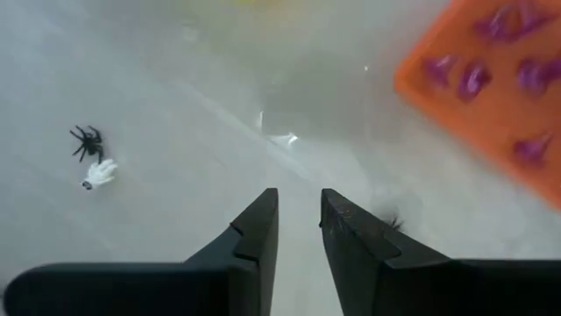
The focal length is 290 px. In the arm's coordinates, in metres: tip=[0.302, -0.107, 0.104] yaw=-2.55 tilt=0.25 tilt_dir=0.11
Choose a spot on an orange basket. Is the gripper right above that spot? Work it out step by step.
Orange basket: at (507, 117)
Where the gripper would land: (325, 148)
Offset right in the image ≈ 0.115 m
Offset up in the image ≈ 0.025 m
Image right, in the arm's axes = (cos(yaw), sin(yaw)) = (cos(-2.55), sin(-2.55)) = (-0.830, -0.558)
Image up, in the arm's axes = (-sin(yaw), cos(yaw)) = (0.558, -0.830)
Move = offset right · image right + offset up · image up = 0.115 · (-0.830, -0.558) + 0.025 · (0.558, -0.830) = (-0.081, -0.085) m
Goal = tip + move = (0.302, -0.107) + (-0.081, -0.085) = (0.221, -0.192) m
Length of the move = √((-0.081)² + (-0.085)²) = 0.117 m
Lined up (within 0.02 m)? 0.117 ≥ 0.02, so no
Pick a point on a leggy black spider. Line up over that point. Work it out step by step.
Leggy black spider: at (92, 146)
Where the gripper would land: (325, 148)
Offset right in the image ≈ -0.192 m
Offset up in the image ≈ -0.005 m
Image right, in the arm's axes = (cos(yaw), sin(yaw)) = (cos(-2.55), sin(-2.55)) = (-0.830, -0.558)
Image up, in the arm's axes = (-sin(yaw), cos(yaw)) = (0.558, -0.830)
Move = offset right · image right + offset up · image up = -0.192 · (-0.830, -0.558) + (-0.005) · (0.558, -0.830) = (0.157, 0.111) m
Goal = tip + move = (0.302, -0.107) + (0.157, 0.111) = (0.459, 0.004) m
Length of the move = √(0.157² + 0.111²) = 0.192 m
Already lined up (within 0.02 m)? 0.192 ≥ 0.02, so no
